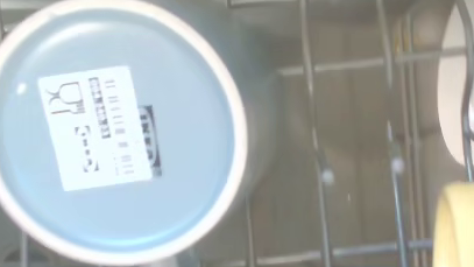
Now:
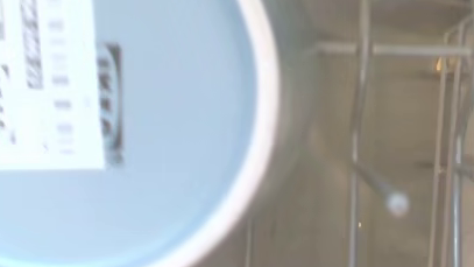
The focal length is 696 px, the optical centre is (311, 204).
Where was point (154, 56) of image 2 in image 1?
[172, 109]
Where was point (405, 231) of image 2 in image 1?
[391, 200]
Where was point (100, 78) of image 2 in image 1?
[143, 126]
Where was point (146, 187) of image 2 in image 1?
[177, 186]
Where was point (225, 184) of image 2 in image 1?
[223, 178]
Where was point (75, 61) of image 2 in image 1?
[126, 118]
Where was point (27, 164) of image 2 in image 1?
[106, 182]
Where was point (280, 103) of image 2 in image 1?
[248, 127]
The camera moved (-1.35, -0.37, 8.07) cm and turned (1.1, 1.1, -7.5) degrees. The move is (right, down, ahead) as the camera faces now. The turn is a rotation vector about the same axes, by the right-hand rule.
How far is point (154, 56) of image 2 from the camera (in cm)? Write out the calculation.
Match in image 1: (172, 109)
Lens distortion: small
Corrected for the turn = (172, 109) rotated by (-1.1, -1.1, 7.5) degrees = (171, 104)
Disparity in y = 104 - 56 = 48 px
Pixels from centre = 104 - 204 = -100 px
Depth = (focal length · move down - pixels from centre · move ahead) / disparity = (696 · (-0.37) - (-100) · 8.07) / 48 = (-257.52 - (-807)) / 48 = 549.48 / 48 = 11.4 cm
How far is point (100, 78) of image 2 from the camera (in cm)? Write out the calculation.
Match in image 1: (143, 126)
Lens distortion: small
Corrected for the turn = (143, 126) rotated by (-1.1, -1.1, 7.5) degrees = (140, 117)
Disparity in x = 140 - 100 = 40 px
Pixels from centre = 140 - 311 = -171 px
Depth = (focal length · move right - pixels from centre · move ahead) / disparity = (696 · (-1.35) - (-171) · 8.07) / 40 = (-939.6 - (-1379.97)) / 40 = 440.37 / 40 = 11.0 cm
